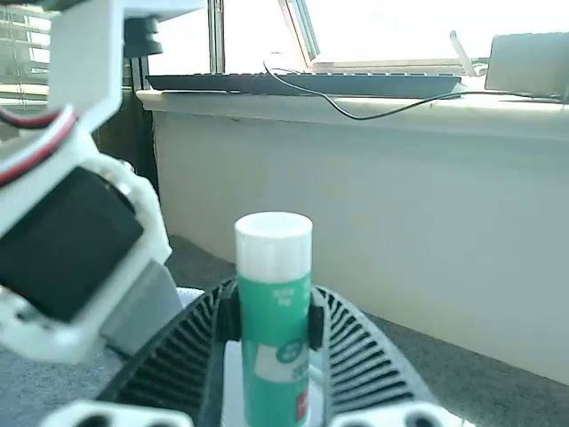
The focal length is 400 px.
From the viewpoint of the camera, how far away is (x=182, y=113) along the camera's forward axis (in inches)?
25.62

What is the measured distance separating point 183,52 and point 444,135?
0.533m

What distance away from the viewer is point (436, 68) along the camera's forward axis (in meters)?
0.788

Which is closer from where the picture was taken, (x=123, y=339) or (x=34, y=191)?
(x=34, y=191)

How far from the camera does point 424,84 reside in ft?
1.304

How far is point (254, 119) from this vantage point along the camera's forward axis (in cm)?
56.1

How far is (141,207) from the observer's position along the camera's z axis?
0.357 ft

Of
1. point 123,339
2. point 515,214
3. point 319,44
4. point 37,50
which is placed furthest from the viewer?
point 319,44

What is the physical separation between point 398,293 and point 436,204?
0.125 m

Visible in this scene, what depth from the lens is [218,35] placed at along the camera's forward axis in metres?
0.790

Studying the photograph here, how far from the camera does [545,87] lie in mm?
351

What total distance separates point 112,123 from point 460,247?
1.881 ft

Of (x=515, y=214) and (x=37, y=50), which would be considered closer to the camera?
(x=515, y=214)

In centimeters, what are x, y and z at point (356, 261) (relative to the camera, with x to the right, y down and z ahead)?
(8.0, 6.2, 51.9)

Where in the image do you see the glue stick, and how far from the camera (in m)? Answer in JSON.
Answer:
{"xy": [273, 258], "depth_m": 0.108}

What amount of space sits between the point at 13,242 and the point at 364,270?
0.460 meters

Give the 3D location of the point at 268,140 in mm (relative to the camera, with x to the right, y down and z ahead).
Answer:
(-36, -103, 556)

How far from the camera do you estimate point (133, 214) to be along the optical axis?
0.107 metres
